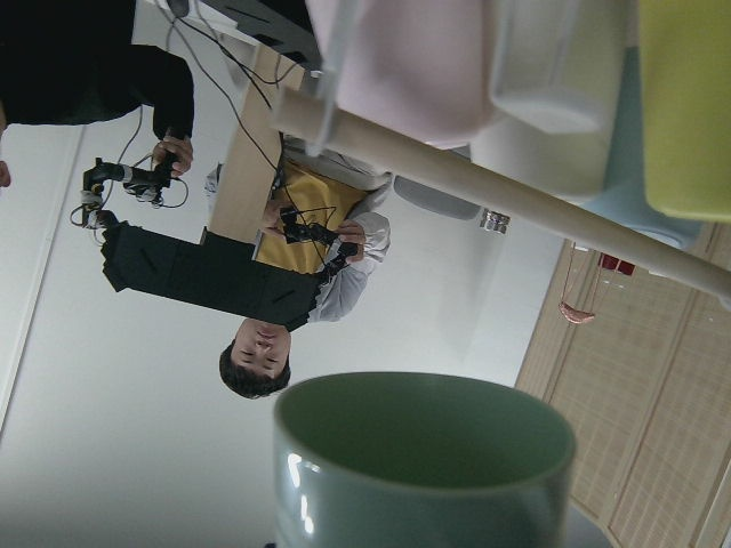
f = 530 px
Kindly provide the distance between the spot at (635,370) and the spot at (689,145). (Unit: metres)
about 1.79 m
Kindly provide the distance between the spot at (423,257) and the spot at (651,315). (Unit: metres)
about 1.06 m
Kindly provide the distance between the spot at (101,324) and the spot at (681,121). (Unit: metres)
about 2.45 m
